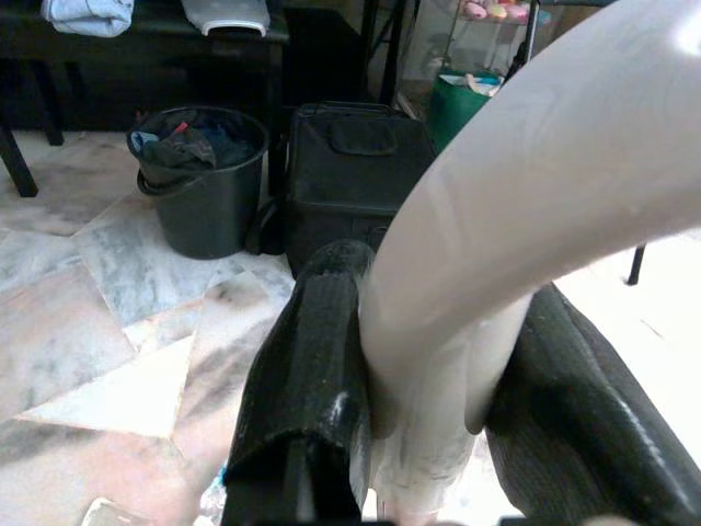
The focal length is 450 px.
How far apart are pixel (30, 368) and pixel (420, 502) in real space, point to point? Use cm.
91.5 cm.
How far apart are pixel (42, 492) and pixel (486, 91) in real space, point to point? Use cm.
138.8 cm.
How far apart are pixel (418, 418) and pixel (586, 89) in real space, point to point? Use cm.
5.5 cm.
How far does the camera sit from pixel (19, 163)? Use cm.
101.4 cm.
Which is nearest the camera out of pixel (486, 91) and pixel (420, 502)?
Pixel (420, 502).
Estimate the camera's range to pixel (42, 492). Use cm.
65.3 cm.
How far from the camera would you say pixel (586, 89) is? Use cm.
6.5 cm.
